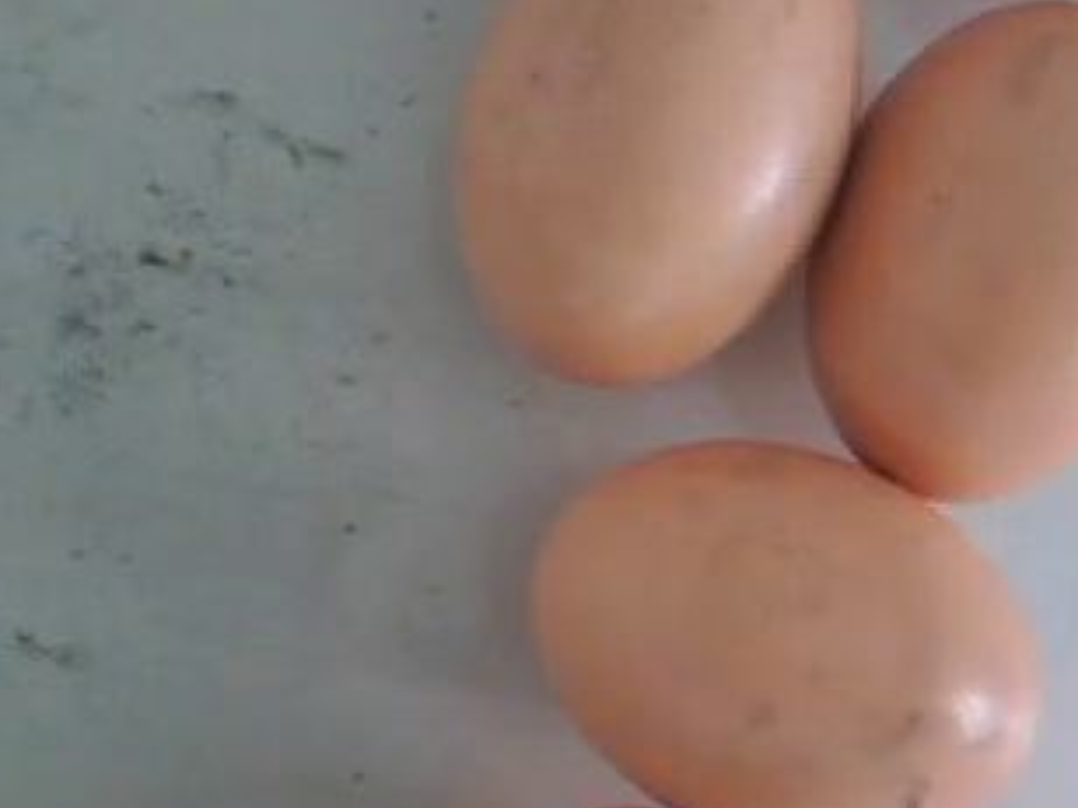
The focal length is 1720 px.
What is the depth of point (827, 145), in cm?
18.1
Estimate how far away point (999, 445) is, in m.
0.189
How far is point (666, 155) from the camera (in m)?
0.171
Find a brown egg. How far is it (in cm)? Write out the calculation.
Position in the image: (663, 103)
Opposite edges: (484, 42), (832, 191)
Apparent size = sqrt((832 - 484)^2 + (191 - 42)^2) = 379 px
Real size: about 3.9 cm
Distance = focal length * real size / apparent size = 1720 * 3.9 / 379 = 17.7 cm
